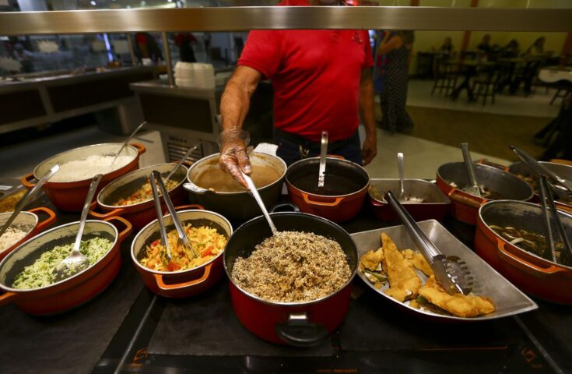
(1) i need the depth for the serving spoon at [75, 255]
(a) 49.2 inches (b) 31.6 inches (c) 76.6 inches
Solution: b
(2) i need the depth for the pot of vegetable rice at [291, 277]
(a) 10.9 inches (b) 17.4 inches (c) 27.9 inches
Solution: c
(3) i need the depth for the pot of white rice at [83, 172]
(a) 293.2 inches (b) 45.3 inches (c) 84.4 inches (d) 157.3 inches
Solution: b
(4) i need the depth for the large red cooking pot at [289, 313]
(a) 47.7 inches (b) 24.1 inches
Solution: b
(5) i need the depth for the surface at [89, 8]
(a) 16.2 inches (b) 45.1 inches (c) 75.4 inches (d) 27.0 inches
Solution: d
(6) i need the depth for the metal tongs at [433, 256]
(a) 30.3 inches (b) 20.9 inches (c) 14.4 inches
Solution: a
